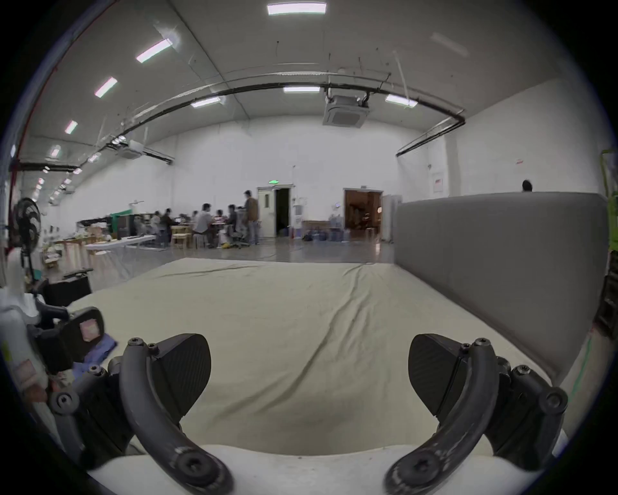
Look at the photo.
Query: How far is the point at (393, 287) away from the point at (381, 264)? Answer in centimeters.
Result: The segment joining the point at (393, 287) and the point at (381, 264) has a length of 52.0 cm.
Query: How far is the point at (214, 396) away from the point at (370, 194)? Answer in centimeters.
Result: The segment joining the point at (214, 396) and the point at (370, 194) has a length of 809.8 cm.
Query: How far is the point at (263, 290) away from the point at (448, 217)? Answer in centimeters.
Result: The segment joining the point at (263, 290) and the point at (448, 217) has a length of 101.0 cm.
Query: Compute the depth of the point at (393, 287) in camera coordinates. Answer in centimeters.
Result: Relative to the camera, the point at (393, 287) sits at a depth of 92.6 cm.
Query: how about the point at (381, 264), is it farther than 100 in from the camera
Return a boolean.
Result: False
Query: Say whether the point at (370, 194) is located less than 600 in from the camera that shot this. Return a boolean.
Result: True
